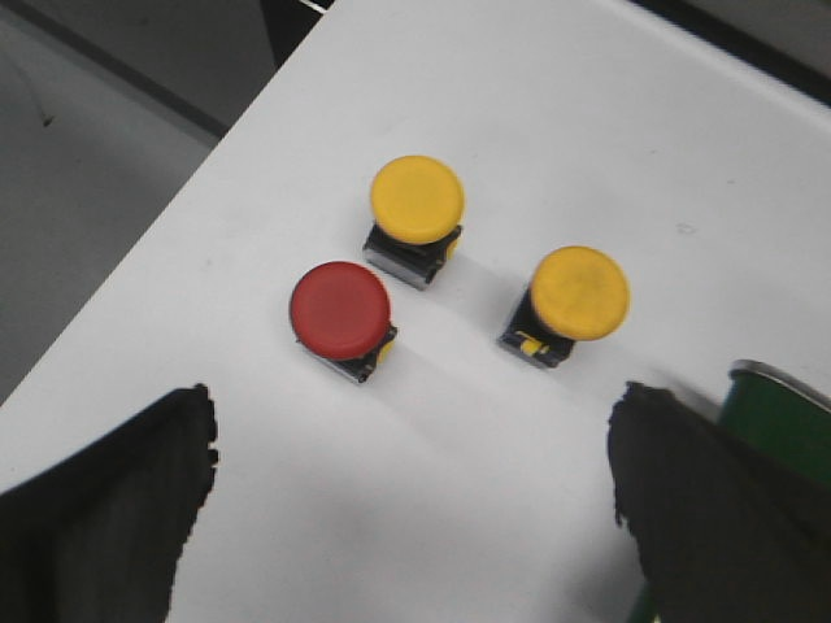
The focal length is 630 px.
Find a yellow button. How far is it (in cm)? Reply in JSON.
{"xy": [417, 191], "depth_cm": 25.4}
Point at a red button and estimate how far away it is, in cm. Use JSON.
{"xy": [339, 308], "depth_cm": 23.9}
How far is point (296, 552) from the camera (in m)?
0.281
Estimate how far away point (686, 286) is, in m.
0.329
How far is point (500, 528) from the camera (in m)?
0.289
